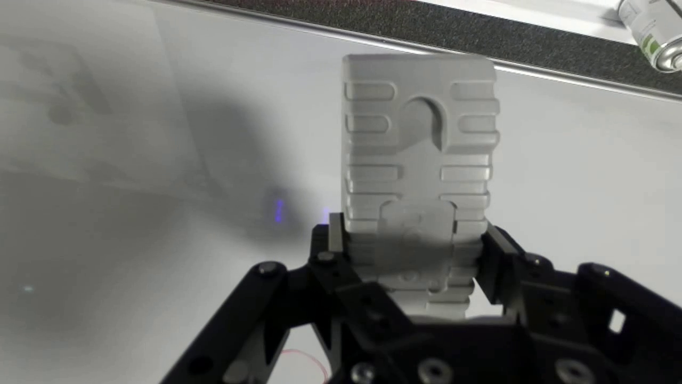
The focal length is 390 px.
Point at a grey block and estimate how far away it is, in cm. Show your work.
Position in the image: (418, 176)
Edges: (418, 310), (421, 55)
Apparent size = √((421 - 418)² + (310 - 55)²) = 255 px
Physical size ≈ 9.5 cm
Depth = focal length × physical size / apparent size = 390 × 9.5 / 255 = 14.5 cm
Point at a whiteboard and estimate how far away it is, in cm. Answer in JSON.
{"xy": [575, 176], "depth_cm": 55.8}
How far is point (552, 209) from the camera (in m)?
0.552
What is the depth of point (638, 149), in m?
0.580
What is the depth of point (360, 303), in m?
0.097
